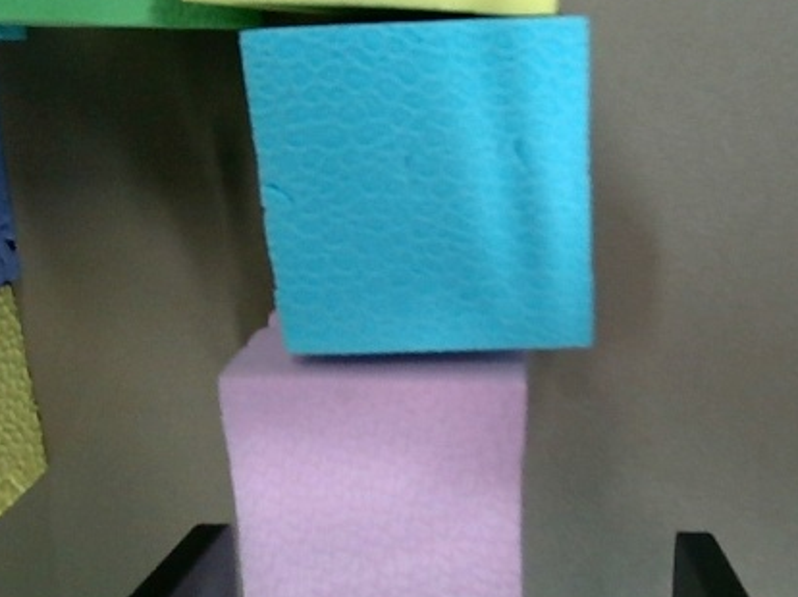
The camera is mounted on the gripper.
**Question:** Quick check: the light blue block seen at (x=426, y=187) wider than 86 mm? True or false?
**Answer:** false

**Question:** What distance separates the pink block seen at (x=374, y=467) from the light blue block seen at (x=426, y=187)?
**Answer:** 57 mm

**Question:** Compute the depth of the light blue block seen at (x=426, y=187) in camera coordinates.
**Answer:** 134 mm

